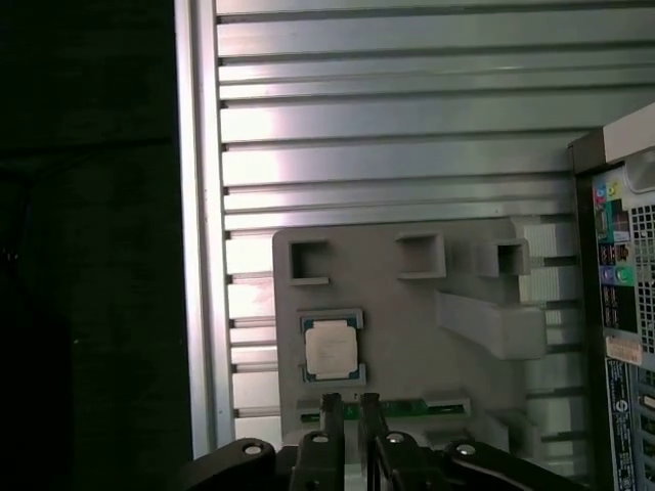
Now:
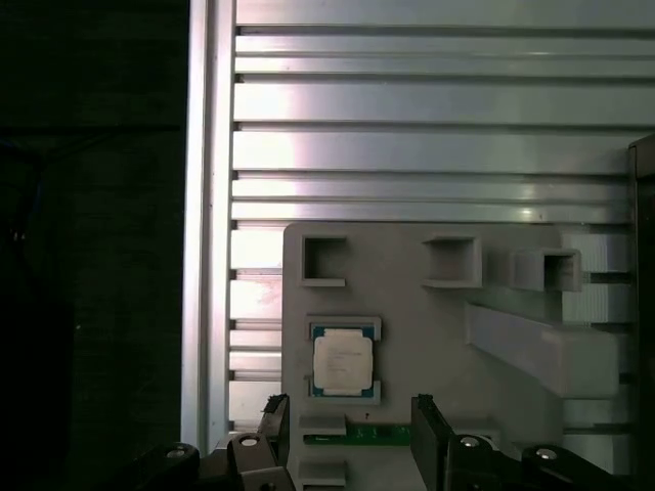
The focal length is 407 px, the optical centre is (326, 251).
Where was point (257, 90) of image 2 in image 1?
[241, 114]
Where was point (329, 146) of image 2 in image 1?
[309, 161]
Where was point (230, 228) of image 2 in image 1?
[224, 238]
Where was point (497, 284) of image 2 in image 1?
[463, 273]
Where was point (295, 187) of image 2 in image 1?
[280, 199]
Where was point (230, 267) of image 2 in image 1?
[227, 273]
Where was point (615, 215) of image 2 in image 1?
[560, 206]
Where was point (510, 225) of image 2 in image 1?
[469, 221]
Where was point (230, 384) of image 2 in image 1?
[233, 376]
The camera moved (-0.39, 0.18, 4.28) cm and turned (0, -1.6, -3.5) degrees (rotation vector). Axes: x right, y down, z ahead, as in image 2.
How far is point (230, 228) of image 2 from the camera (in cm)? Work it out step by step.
Same point in image 1: (224, 238)
Lens distortion: small
Corrected for the turn = (224, 238) rotated by (0, 1.6, 3.5) degrees = (237, 232)
Shift in x = 237 - 230 = 7 px, too small to triangulate
Depth by eye ≈ 32.6 cm
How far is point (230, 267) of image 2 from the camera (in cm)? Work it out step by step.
Same point in image 1: (227, 273)
Lens distortion: small
Corrected for the turn = (227, 273) rotated by (0, 1.6, 3.5) degrees = (238, 267)
Shift in x = 238 - 230 = 8 px, too small to triangulate
Depth by eye ≈ 32.5 cm
